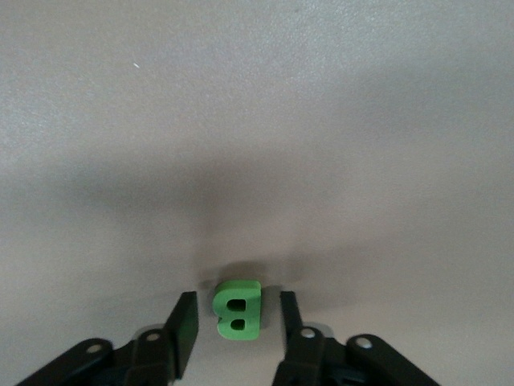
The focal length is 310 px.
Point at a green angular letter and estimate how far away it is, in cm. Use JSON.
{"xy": [236, 301], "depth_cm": 15.9}
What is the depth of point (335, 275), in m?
0.163
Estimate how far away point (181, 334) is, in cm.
12.6
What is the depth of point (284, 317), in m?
0.131
